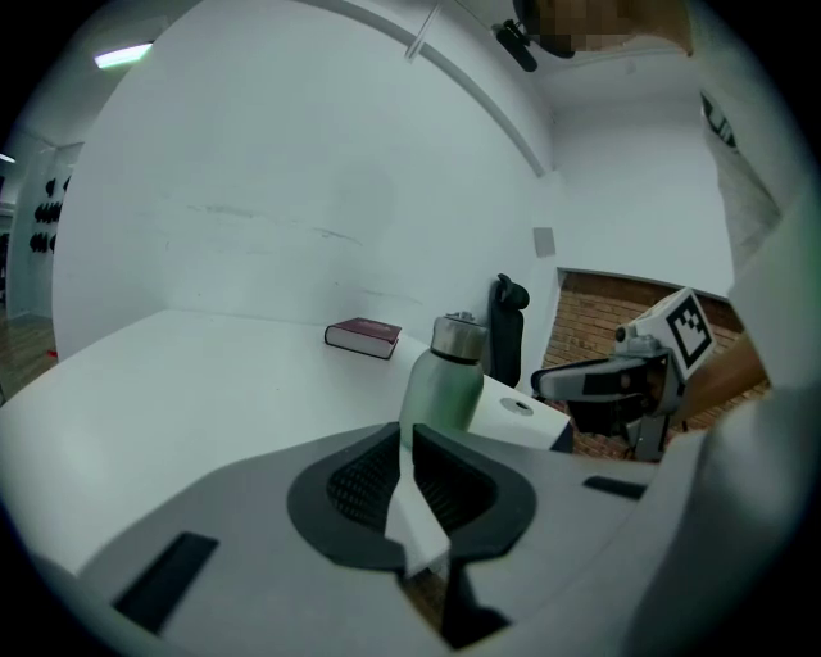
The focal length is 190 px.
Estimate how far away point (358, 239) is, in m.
0.58
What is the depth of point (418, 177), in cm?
63.7
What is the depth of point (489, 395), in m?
0.36
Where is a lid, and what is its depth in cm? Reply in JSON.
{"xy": [457, 334], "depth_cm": 16.1}
